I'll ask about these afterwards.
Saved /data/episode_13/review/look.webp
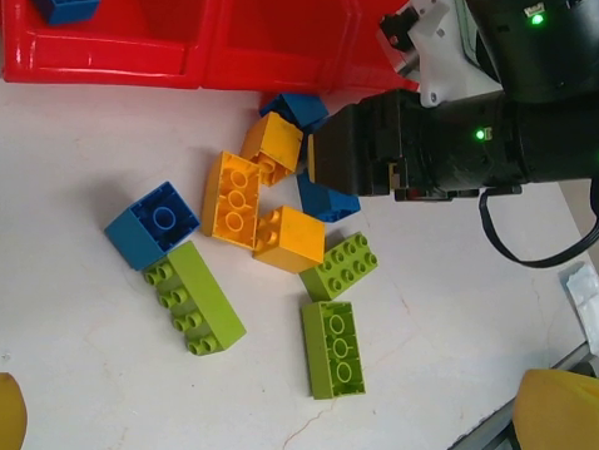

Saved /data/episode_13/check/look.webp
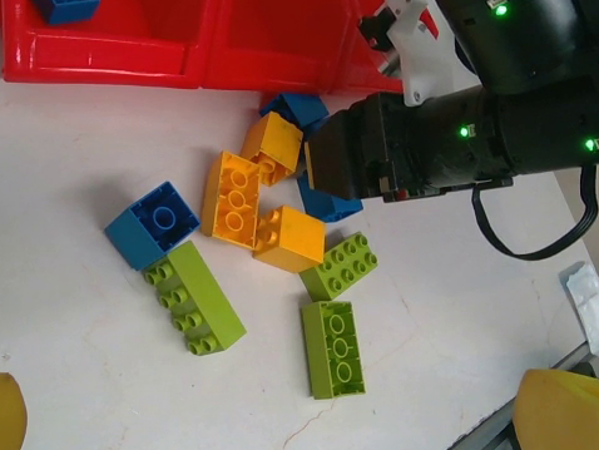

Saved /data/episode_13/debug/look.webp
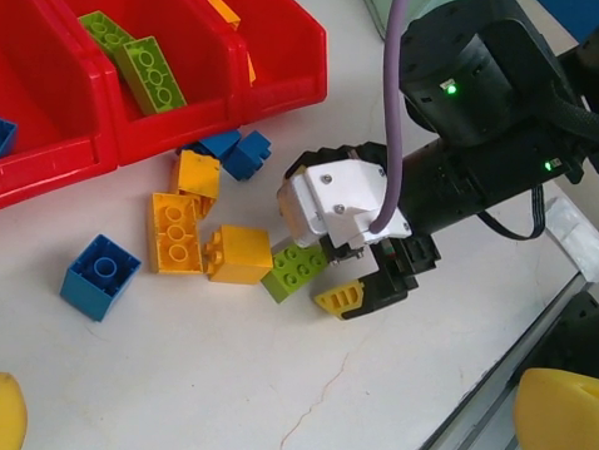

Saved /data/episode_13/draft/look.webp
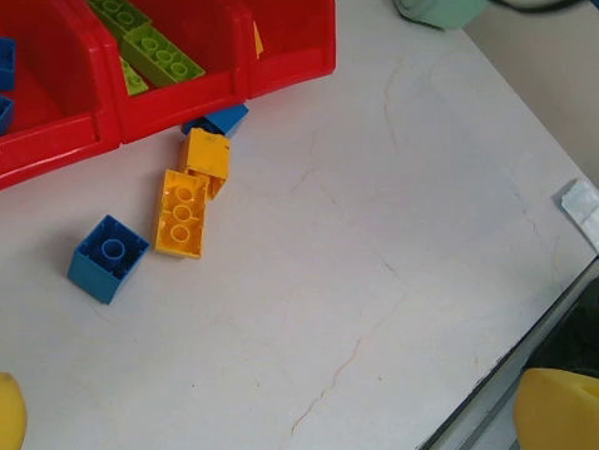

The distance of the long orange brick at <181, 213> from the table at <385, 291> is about 18.6 cm.
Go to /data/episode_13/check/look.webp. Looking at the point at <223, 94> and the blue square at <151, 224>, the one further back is the point at <223, 94>.
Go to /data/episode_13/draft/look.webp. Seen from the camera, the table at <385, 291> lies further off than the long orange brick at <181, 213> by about 8.5 cm.
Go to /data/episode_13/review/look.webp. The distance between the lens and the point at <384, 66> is 43.0 cm.
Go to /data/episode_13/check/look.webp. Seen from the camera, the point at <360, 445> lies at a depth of 35.4 cm.
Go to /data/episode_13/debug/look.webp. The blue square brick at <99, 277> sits 28.3 cm from the camera.
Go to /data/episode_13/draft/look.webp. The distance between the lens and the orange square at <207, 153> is 35.4 cm.
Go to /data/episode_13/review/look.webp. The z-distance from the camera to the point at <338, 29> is 36.6 cm.
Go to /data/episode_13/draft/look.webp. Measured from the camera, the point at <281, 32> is 47.8 cm away.
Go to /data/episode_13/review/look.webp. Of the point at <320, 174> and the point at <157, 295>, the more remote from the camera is the point at <320, 174>.
